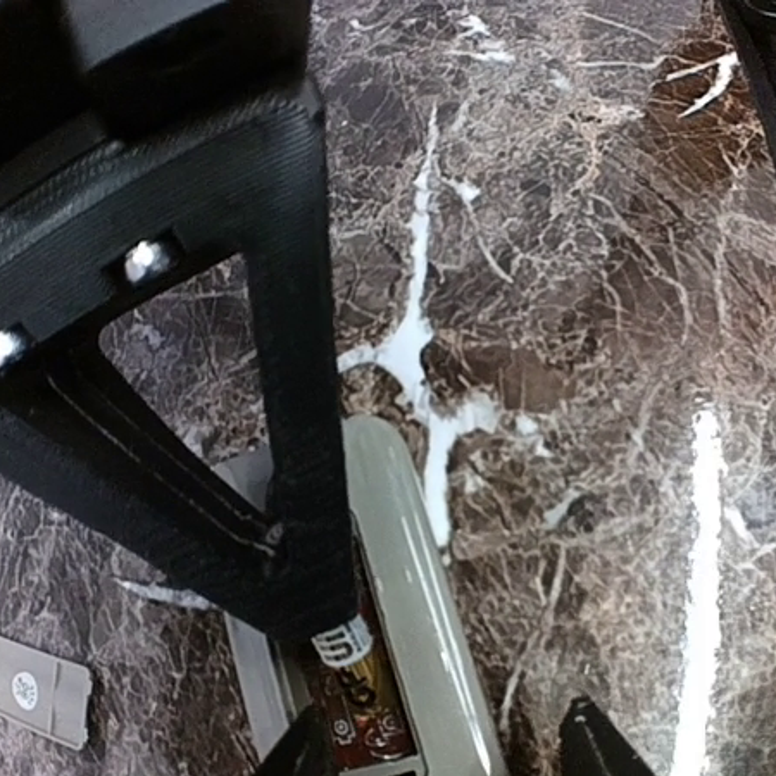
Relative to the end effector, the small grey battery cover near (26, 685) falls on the left.
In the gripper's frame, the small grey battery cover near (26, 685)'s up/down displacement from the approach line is 35 mm down.
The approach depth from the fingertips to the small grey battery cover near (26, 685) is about 23 mm.
